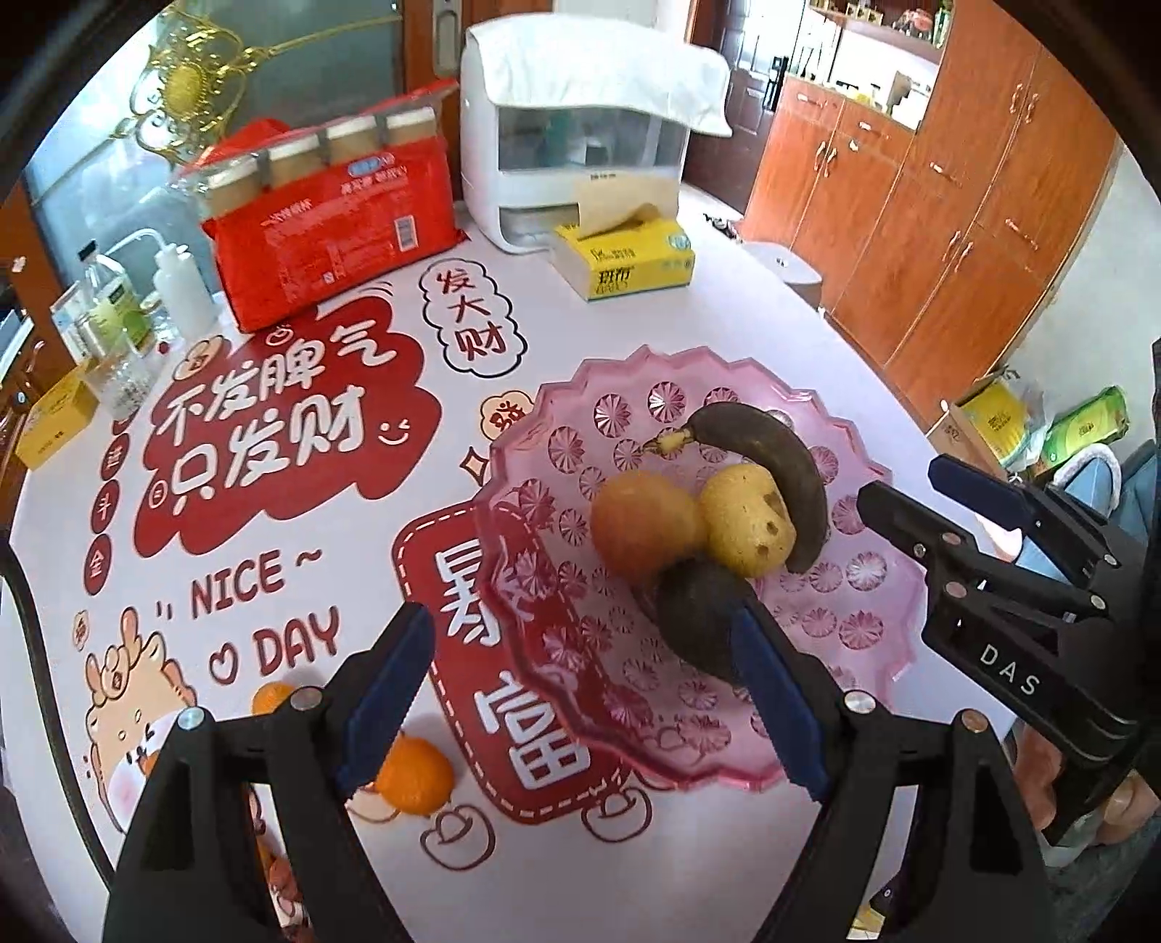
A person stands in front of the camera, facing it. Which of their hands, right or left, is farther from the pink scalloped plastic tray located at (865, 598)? right
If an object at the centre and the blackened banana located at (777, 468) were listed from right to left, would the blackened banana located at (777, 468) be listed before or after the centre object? before
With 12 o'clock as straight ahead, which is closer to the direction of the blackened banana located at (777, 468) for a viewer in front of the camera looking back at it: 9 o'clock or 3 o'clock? 9 o'clock
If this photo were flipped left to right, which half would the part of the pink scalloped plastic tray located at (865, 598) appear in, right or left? left
